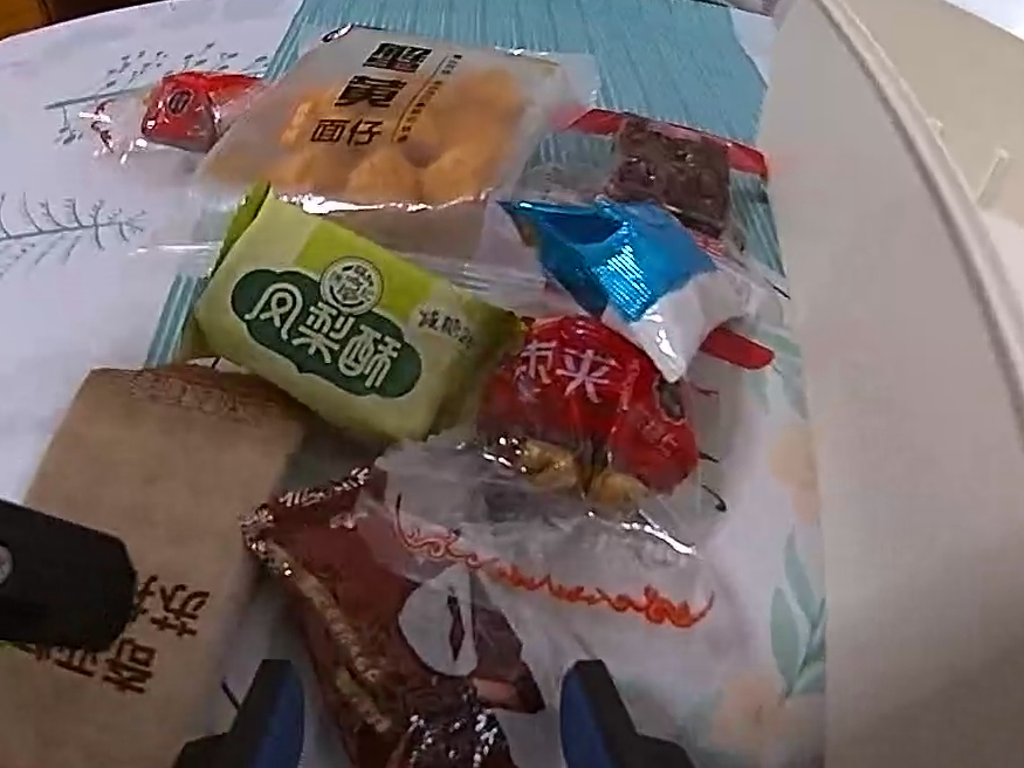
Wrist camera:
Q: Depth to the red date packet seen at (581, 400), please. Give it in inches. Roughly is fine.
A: Approximately 5 inches
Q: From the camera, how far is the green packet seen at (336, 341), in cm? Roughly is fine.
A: Approximately 15 centimetres
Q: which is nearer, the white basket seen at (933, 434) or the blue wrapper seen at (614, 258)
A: The white basket
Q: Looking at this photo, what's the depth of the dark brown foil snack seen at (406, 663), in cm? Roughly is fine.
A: Approximately 13 centimetres
